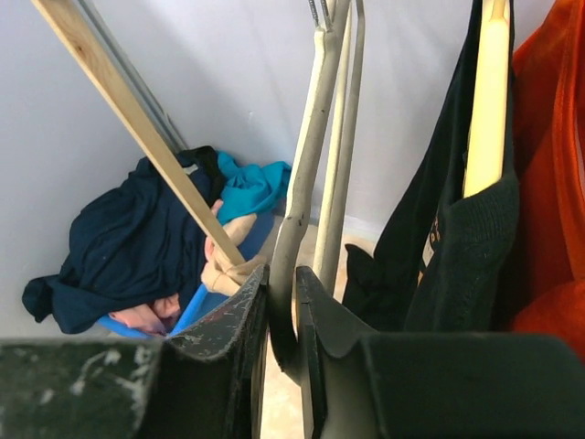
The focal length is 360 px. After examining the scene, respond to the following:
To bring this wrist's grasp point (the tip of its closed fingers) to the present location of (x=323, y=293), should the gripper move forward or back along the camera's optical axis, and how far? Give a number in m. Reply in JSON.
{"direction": "back", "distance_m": 0.040}

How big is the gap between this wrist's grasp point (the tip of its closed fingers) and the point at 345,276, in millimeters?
558

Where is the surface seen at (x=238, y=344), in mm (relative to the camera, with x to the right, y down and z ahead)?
(-11, 24, 70)

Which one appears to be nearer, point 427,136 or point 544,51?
point 544,51

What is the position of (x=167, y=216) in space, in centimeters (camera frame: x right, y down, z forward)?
(-24.6, -1.2, 70.6)

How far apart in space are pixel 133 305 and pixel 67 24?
18.00 inches

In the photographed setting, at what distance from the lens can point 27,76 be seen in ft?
1.934

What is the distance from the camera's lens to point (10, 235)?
0.622 meters

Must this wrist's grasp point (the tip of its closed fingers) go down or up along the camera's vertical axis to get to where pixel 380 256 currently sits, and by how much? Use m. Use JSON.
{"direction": "down", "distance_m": 0.035}

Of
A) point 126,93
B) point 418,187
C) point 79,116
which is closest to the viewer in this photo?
point 126,93

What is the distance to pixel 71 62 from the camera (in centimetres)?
63.8

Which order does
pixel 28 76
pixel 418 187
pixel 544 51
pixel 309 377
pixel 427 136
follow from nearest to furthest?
pixel 309 377, pixel 544 51, pixel 418 187, pixel 427 136, pixel 28 76

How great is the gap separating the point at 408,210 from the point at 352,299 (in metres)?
0.214

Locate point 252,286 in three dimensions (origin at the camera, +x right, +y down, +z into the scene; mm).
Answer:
(-13, 21, 115)

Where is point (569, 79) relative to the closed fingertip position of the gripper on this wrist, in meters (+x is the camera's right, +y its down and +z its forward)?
(0.168, -0.105, 0.061)

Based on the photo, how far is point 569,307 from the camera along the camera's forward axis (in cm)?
14.0

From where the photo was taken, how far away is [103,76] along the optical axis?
0.344m

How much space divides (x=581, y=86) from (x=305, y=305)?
22.7cm

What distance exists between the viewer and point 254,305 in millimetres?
101

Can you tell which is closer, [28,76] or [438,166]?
[438,166]

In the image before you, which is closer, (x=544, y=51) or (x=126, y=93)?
(x=544, y=51)

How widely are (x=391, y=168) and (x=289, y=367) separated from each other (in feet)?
1.767

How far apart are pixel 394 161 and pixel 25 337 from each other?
2.489ft

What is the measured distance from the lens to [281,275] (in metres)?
0.130

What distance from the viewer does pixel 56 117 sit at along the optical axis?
639mm

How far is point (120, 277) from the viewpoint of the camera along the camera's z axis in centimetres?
65.1

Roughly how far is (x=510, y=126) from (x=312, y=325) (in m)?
0.117
